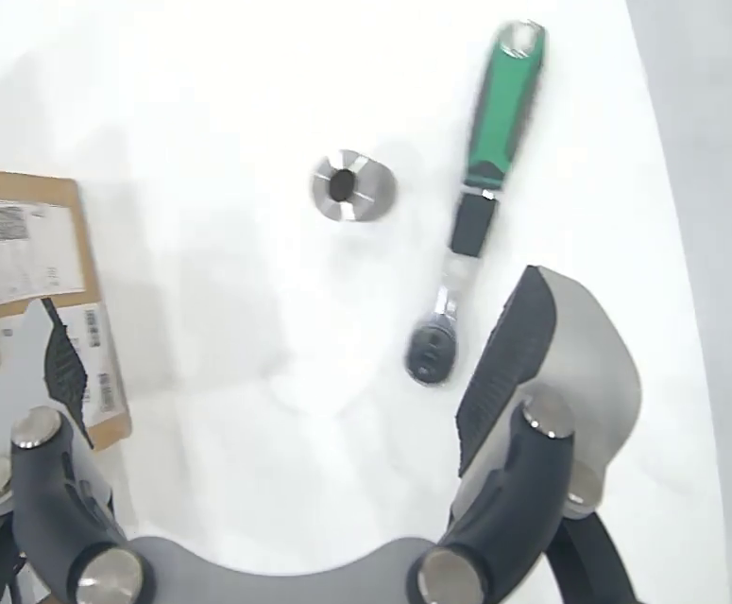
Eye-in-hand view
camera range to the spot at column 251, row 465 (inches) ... 14
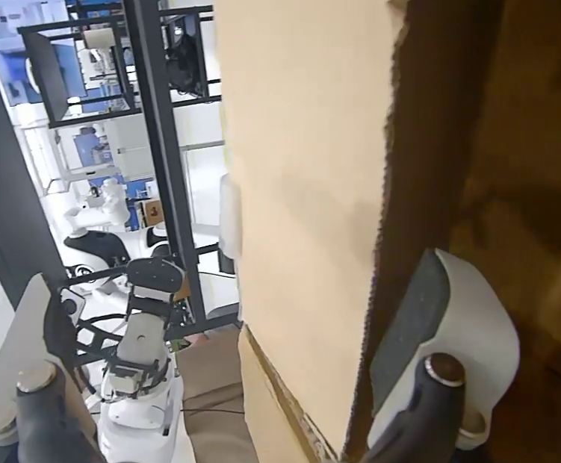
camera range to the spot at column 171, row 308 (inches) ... 15
